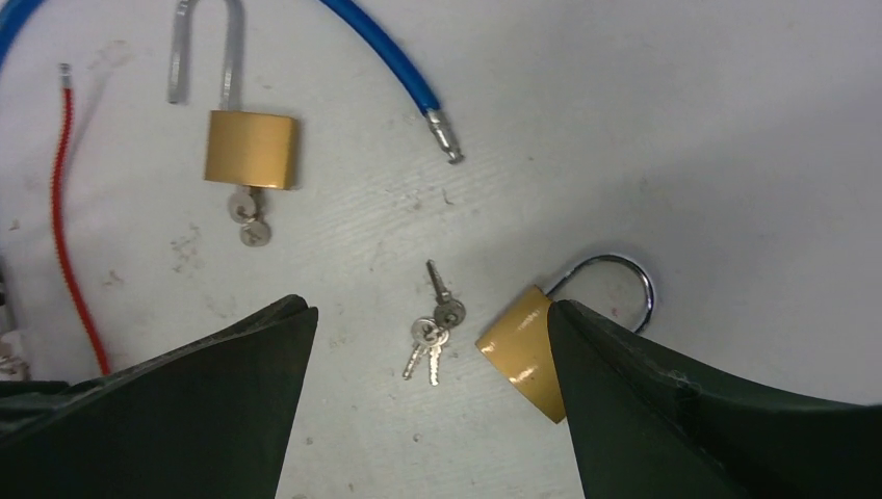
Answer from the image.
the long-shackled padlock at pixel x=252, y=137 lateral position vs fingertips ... Left 11.1 cm.
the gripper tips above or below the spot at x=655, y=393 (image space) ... Above.
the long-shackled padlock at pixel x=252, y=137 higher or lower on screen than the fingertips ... Higher.
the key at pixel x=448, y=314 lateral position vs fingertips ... Right 1.0 cm.
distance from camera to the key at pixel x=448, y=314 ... 28.0 cm.
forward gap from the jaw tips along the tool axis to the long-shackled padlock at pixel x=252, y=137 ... 14.8 cm.
